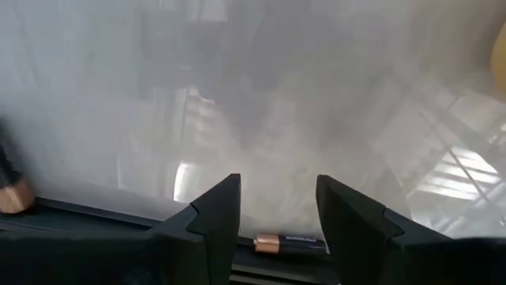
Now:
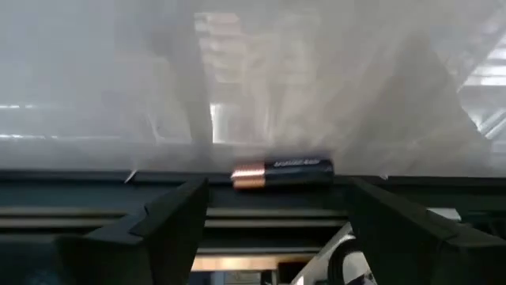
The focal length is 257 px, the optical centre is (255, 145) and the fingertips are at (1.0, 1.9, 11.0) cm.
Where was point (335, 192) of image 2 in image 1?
[324, 266]
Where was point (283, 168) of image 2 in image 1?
[293, 241]
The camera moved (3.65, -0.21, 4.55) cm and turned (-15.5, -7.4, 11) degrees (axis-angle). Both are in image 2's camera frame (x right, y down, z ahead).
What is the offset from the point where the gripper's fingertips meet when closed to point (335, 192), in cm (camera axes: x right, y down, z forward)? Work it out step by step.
Same point in image 1: (324, 266)
Lens distortion: small
Without the rotation = (324, 266) rotated by (15.5, 7.4, -11) degrees = (369, 175)
Disparity in x = 369 - 335 = 34 px
Pixels from centre = 369 - 255 = 114 px
Depth = (focal length * move right - pixels from centre * move ahead) / disparity = (257 * 3.65 - 114 * 4.55) / 34 = (938.05 - 518.7) / 34 = 419.35 / 34 = 12.3 cm
Right of the camera = (x - centre x) * depth / focal length = (335 - 255) * 12.3 / 257 = 3.8 cm
Down from the camera = (y - centre y) * depth / focal length = (192 - 145) * 12.3 / 257 = 2.2 cm
Offset = (right, down, depth) - fingertips = (3.8, 2.2, 12.3) - (1.0, 1.9, 11.0) = (2.8, 0.3, 1.3) cm
If I closed now, would that point be between the fingertips? maybe
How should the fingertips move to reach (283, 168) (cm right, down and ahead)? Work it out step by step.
Same point in image 1: (293, 241)
Lens distortion: small
Without the rotation = (293, 241) rotated by (15.5, 7.4, -11) degrees = (335, 158)
Disparity in x = 335 - 283 = 52 px
Pixels from centre = 335 - 255 = 80 px
Depth = (focal length * move right - pixels from centre * move ahead) / disparity = (257 * 3.65 - 80 * 4.55) / 52 = (938.05 - 364) / 52 = 574.05 / 52 = 11.0 cm
Right of the camera = (x - centre x) * depth / focal length = (283 - 255) * 11.0 / 257 = 1.2 cm
Down from the camera = (y - centre y) * depth / focal length = (168 - 145) * 11.0 / 257 = 1.0 cm
Offset = (right, down, depth) - fingertips = (1.2, 1.0, 11.0) - (1.0, 1.9, 11.0) = (0.2, -0.9, 0.0) cm
If I closed now, would that point be between the fingertips? yes
